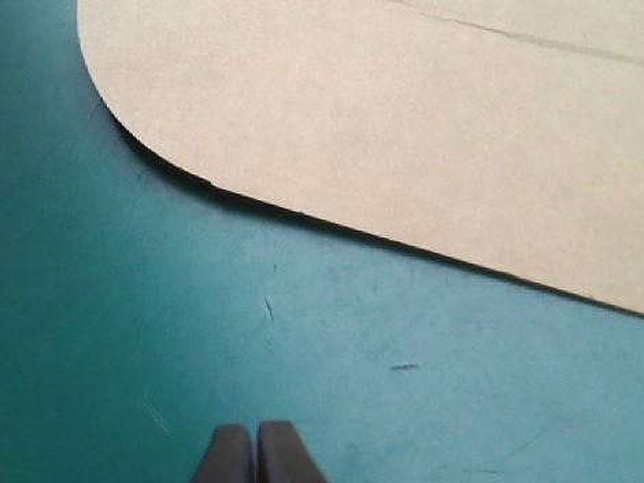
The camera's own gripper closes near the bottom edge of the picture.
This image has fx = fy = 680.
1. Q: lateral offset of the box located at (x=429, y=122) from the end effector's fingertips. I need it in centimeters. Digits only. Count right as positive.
+6.8
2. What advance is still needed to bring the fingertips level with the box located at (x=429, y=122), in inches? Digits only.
6.3
